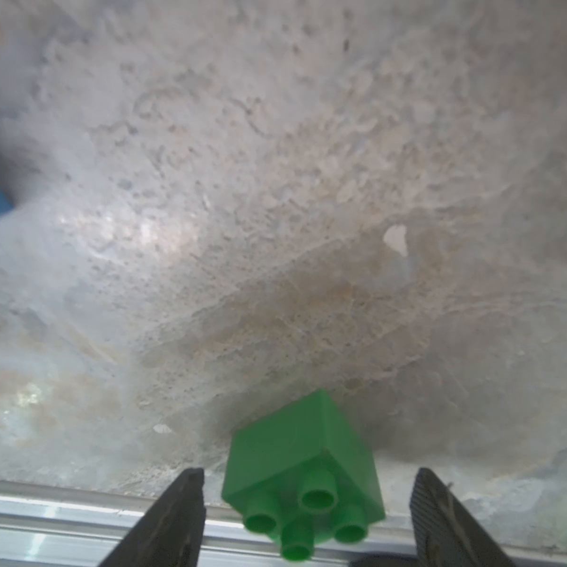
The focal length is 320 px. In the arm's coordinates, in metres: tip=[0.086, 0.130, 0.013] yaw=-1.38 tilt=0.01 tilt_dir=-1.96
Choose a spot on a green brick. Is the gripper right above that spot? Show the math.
Green brick: pixel (301, 481)
Going straight down, the gripper lands at: (308, 480)
Gap right in the image ≈ -0.002 m
Gap up in the image ≈ 0.017 m
Image right, in the arm's axes = (cos(yaw), sin(yaw)) = (cos(-1.38), sin(-1.38)) = (0.190, -0.982)
Image up, in the arm's axes = (-sin(yaw), cos(yaw)) = (0.982, 0.190)
Move = gap right × image right + gap up × image up = -0.002 × (0.190, -0.982) + 0.017 × (0.982, 0.190) = (0.016, 0.005) m
Target = tip + move = (0.086, 0.130) + (0.016, 0.005) = (0.102, 0.135) m
Length of the move = √(0.016² + 0.005²) = 0.017 m
Lined up (within 0.02 m)? 0.017 < 0.02, so yes
